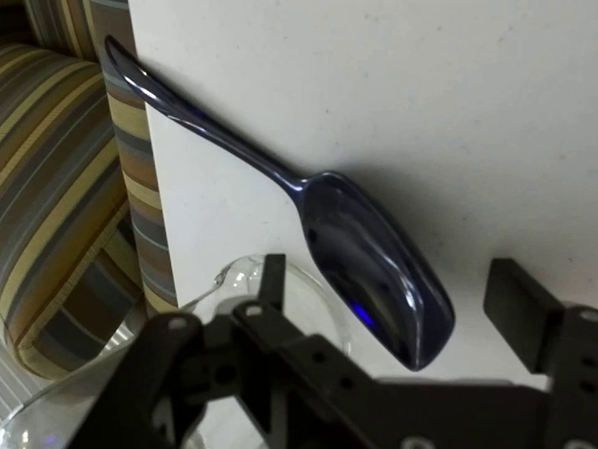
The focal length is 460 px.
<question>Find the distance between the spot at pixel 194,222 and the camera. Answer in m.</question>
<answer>about 0.285 metres</answer>
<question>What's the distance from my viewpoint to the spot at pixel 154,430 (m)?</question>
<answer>about 0.081 metres</answer>
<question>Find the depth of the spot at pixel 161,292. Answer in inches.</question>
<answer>about 18.8 inches</answer>
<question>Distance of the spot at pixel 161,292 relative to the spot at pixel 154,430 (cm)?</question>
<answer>about 41.6 centimetres</answer>
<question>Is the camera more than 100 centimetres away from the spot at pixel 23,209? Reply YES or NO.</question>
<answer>NO</answer>
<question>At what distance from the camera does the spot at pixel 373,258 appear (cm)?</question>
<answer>about 16.9 centimetres</answer>
